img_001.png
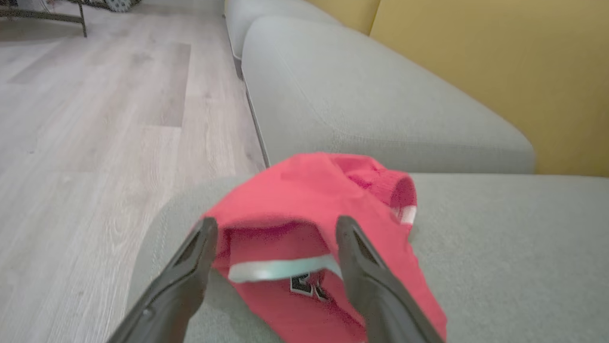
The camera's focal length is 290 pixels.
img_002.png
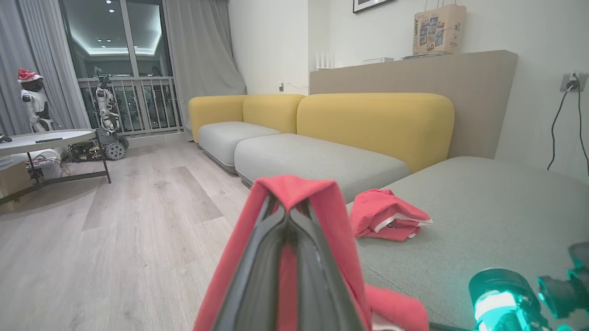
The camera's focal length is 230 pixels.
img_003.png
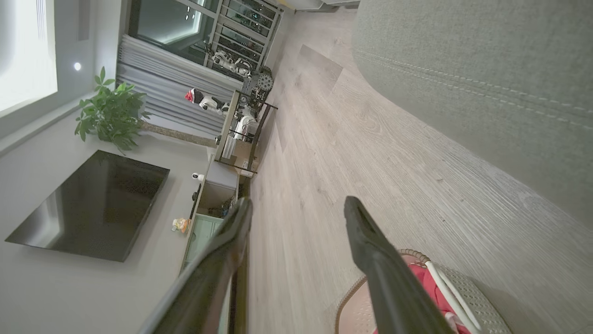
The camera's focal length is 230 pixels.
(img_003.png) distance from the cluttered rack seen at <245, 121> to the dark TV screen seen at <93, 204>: 1913 millimeters.
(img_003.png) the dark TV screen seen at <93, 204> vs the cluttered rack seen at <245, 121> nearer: The dark TV screen.
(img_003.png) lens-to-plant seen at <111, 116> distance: 3114 millimeters.
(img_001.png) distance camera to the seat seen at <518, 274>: 335 millimeters.
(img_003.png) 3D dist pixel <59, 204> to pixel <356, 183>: 2556 millimeters.
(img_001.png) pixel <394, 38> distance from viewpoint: 1421 millimeters.
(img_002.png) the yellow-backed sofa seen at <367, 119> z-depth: 1431 millimeters.
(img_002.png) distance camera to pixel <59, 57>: 2557 millimeters.
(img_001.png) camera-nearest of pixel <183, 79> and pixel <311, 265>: Pixel <311, 265>.
